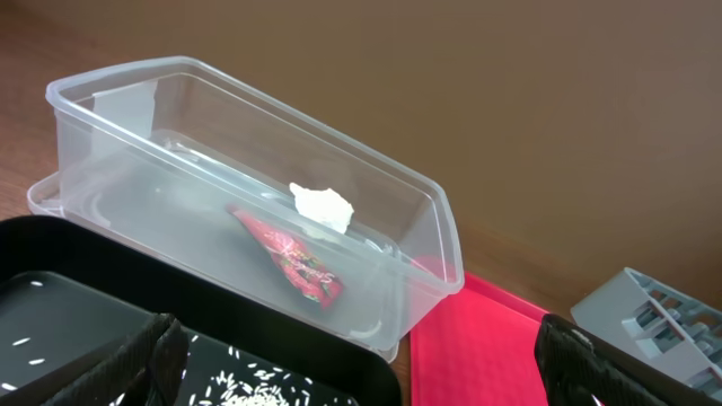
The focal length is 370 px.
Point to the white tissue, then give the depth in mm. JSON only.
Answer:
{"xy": [322, 208], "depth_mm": 376}

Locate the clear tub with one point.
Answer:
[260, 226]

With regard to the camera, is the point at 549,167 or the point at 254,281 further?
the point at 549,167

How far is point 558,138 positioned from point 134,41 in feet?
2.233

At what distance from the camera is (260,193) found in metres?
0.407

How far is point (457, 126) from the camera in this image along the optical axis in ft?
1.922

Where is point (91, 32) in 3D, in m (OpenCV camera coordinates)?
(-0.413, -0.262, 0.553)

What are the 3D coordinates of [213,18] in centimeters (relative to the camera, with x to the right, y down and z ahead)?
(-21.9, -27.2, 53.4)

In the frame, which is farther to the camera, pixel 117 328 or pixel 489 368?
pixel 489 368

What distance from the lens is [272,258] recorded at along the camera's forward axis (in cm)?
27.3

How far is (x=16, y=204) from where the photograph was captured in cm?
27.1

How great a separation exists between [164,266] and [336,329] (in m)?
0.138

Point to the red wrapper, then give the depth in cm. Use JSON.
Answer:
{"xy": [291, 258], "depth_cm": 27.4}

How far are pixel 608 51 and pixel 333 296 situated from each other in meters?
0.532

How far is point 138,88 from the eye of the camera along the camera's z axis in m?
0.317

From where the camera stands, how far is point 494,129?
58.3cm

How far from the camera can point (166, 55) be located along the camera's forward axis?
56.3 cm

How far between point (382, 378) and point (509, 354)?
205 millimetres

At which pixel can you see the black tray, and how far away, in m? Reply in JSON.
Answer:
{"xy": [68, 327], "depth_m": 0.219}

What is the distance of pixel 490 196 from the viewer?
63.9cm

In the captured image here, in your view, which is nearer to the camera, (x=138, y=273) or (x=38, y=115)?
(x=138, y=273)
